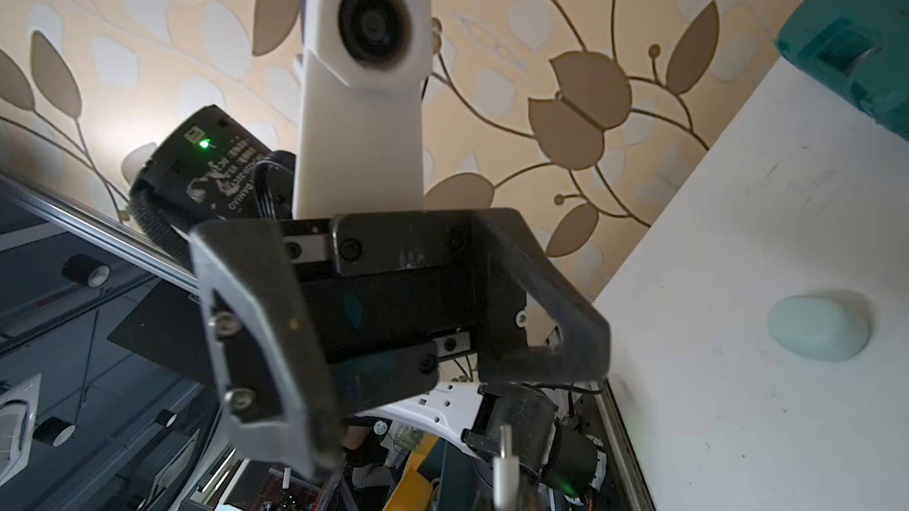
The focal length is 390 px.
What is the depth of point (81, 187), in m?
0.61
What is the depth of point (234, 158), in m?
0.19
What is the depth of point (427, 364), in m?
0.17
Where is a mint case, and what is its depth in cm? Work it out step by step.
Position in the image: (818, 327)
Endpoints: (810, 358), (825, 297)
Apparent size = √((825 − 810)² + (358 − 297)²) = 63 px
Actual size ≈ 4.3 cm
Depth = focal length × actual size ÷ apparent size = 390 × 4.3 ÷ 63 = 26.6 cm
